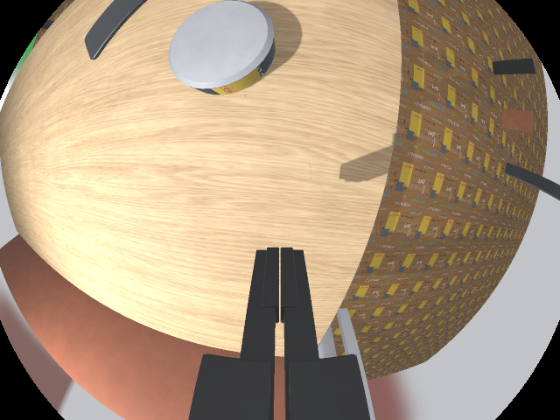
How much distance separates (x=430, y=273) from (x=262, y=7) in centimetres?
200.8

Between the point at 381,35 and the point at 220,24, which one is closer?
the point at 220,24

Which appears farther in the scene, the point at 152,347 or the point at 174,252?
the point at 152,347

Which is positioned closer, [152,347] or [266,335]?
[266,335]

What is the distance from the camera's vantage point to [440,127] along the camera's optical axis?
81.0 centimetres

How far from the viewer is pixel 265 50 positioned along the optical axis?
9.5cm

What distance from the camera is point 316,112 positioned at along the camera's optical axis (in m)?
0.14

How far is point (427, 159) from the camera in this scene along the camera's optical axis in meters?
0.90

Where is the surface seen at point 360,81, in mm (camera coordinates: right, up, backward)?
(71, 114, -128)

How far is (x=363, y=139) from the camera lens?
0.490 ft

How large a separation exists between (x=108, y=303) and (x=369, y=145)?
608 mm

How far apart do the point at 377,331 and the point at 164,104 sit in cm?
244.8

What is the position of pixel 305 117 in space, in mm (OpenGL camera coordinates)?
(22, 78, -144)

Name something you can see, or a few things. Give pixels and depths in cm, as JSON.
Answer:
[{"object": "can", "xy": [223, 47], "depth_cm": 9.2}]

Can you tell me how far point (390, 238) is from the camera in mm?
1128

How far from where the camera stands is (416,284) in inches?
52.52

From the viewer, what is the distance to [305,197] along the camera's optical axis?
0.17m

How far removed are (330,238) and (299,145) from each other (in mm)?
99
